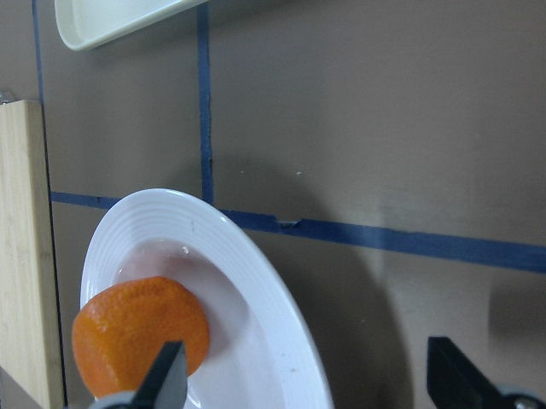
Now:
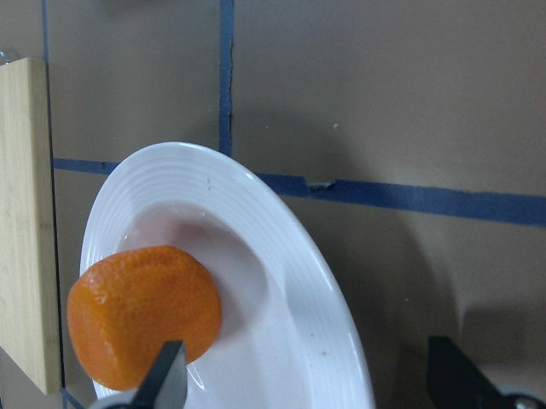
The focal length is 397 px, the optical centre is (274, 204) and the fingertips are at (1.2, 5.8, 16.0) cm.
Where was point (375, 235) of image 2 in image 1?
[334, 266]
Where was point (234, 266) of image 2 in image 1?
[218, 293]
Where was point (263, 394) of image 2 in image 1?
[248, 405]
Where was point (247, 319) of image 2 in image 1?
[232, 340]
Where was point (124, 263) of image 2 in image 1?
[122, 295]
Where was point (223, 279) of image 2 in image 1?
[209, 305]
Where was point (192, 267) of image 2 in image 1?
[181, 296]
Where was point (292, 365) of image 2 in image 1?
[271, 380]
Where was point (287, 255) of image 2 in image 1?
[259, 288]
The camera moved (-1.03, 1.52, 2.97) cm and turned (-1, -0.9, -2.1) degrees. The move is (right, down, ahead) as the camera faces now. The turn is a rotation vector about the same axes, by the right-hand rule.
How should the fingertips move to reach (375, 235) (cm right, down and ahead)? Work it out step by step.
Same point in image 1: (334, 266)
Lens distortion: small
Without the rotation = (334, 266) rotated by (1, 0.9, 2.1) degrees = (338, 261)
Parallax in x = 338 − 375 = -37 px
Pixels from centre = 338 − 274 = 64 px
Depth = (focal length × move right − pixels from centre × move ahead) / parallax = (397 × (-1.03) − 64 × 2.97) / (-37) = (-408.91 − 190.08) / (-37) = -598.99 / (-37) = 16.2 cm
Right of the camera = (x − centre x) × depth / focal length = (375 − 274) × 16.2 / 397 = 4.1 cm
Down from the camera = (y − centre y) × depth / focal length = (235 − 204) × 16.2 / 397 = 1.3 cm
From the fingertips = (right, down, depth) − fingertips = (4.1, 1.3, 16.2) − (1.2, 5.8, 16.0) = (2.9, -4.5, 0.2) cm
Would closing now pinch that exact spot? no
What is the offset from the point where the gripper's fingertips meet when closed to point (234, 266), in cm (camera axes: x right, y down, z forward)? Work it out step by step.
Same point in image 1: (218, 293)
Lens distortion: small
Without the rotation = (218, 293) rotated by (1, 0.9, 2.1) degrees = (221, 284)
Parallax in y = 284 − 266 = 18 px
Pixels from centre = 284 − 204 = 80 px
Depth = (focal length × move down − pixels from centre × move ahead) / parallax = (397 × 1.52 − 80 × 2.97) / 18 = (603.44 − 237.6) / 18 = 365.84 / 18 = 20.3 cm
Right of the camera = (x − centre x) × depth / focal length = (234 − 274) × 20.3 / 397 = -2.0 cm
Down from the camera = (y − centre y) × depth / focal length = (266 − 204) × 20.3 / 397 = 3.2 cm
From the fingertips = (right, down, depth) − fingertips = (-2.0, 3.2, 20.3) − (1.2, 5.8, 16.0) = (-3.2, -2.6, 4.3) cm
Would closing now pinch that exact spot? no
